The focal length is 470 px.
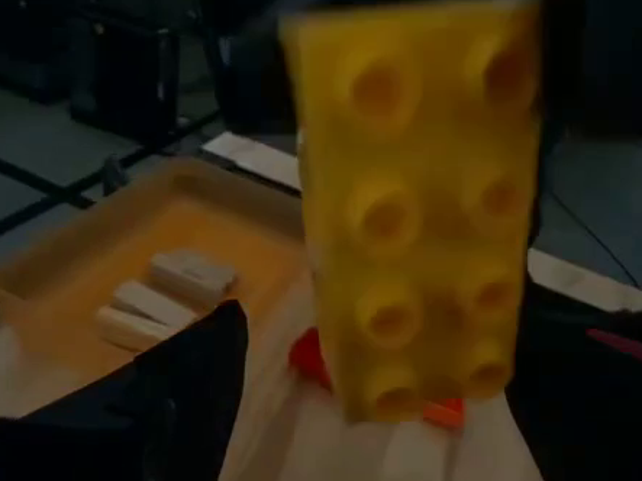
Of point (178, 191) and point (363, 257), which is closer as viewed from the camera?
point (363, 257)

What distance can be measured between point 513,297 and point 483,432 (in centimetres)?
37.3

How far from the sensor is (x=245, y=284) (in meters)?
0.480

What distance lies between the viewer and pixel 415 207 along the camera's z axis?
0.220ft

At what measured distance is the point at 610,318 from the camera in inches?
18.24

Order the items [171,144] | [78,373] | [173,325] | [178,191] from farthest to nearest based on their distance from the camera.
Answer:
[171,144] > [178,191] > [173,325] > [78,373]

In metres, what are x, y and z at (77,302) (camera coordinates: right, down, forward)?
(-0.216, 0.055, 0.420)

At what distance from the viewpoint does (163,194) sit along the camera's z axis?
20.53 inches

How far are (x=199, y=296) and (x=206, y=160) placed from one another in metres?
0.188

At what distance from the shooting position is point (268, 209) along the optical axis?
538 mm

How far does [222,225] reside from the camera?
21.64 inches

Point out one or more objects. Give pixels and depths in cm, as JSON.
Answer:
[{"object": "studded yellow brick", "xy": [423, 212], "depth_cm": 6.7}]

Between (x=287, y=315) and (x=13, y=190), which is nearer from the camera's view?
(x=287, y=315)

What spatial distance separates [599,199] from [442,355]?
3208 millimetres

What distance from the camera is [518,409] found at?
94 mm

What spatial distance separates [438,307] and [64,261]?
42.0cm

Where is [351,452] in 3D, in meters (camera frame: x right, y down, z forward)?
(0.023, 0.164, 0.358)

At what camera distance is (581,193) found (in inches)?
111.88
